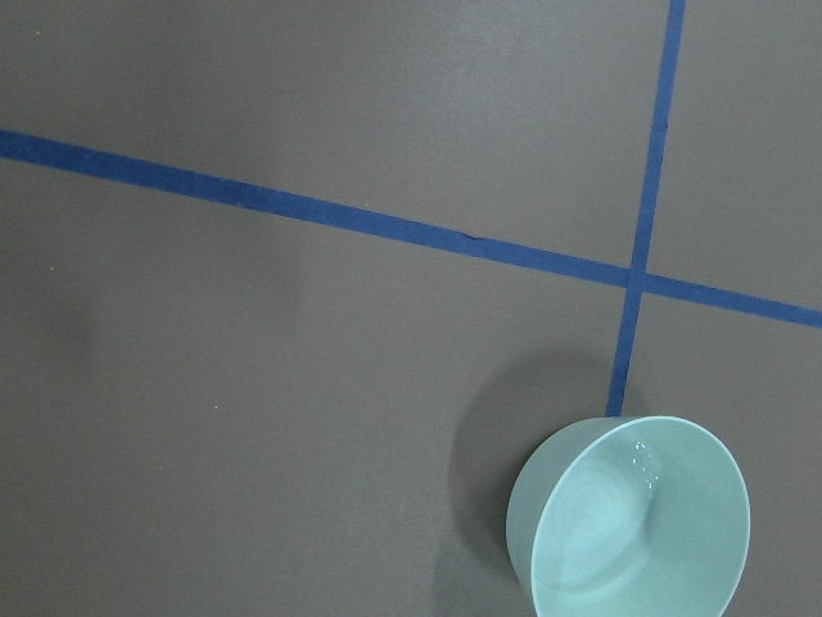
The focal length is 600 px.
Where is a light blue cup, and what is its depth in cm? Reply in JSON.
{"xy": [629, 521], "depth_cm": 31.0}
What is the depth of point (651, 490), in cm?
31.1
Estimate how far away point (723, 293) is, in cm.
32.6
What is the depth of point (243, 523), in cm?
24.9
